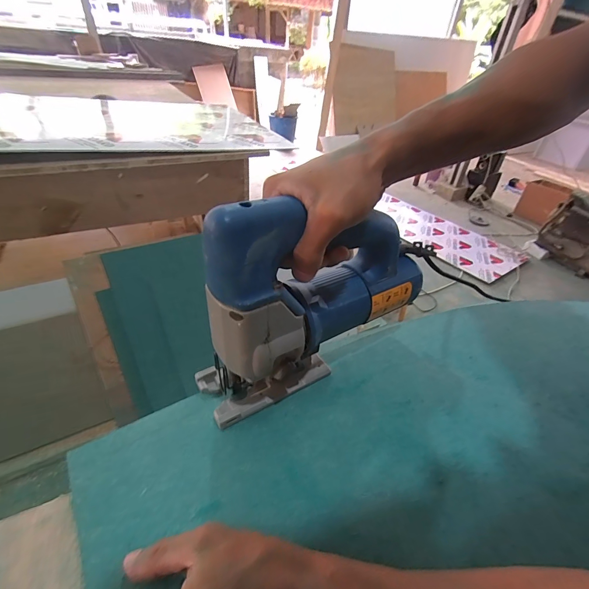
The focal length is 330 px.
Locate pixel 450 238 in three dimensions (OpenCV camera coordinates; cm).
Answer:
(114.9, -41.0, 240.0)

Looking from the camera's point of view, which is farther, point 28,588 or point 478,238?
point 478,238

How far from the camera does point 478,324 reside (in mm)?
463

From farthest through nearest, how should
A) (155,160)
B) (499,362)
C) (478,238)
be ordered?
(478,238) > (155,160) > (499,362)

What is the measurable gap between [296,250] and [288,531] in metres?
0.217

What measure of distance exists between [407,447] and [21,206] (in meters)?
1.024

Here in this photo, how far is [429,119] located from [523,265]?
2.381 meters

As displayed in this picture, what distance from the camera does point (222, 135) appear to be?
131.9 centimetres

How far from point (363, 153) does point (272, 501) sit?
0.286 m

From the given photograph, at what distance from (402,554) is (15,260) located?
2197 mm

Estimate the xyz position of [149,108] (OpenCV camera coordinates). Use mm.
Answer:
(-670, -858, 1508)

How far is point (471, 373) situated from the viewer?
1.285 ft

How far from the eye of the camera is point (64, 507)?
10.06 inches

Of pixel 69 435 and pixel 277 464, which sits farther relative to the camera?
pixel 69 435

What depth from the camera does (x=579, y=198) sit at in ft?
6.897

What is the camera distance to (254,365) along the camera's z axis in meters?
0.280

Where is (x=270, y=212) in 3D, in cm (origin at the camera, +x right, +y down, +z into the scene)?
(-1.7, -6.0, 23.8)

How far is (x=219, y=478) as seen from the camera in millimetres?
277

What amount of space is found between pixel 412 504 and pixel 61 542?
271mm

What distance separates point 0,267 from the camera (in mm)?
1691

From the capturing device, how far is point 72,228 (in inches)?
36.39

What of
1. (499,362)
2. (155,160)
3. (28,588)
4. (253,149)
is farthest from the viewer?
(253,149)

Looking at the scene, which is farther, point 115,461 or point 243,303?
point 115,461
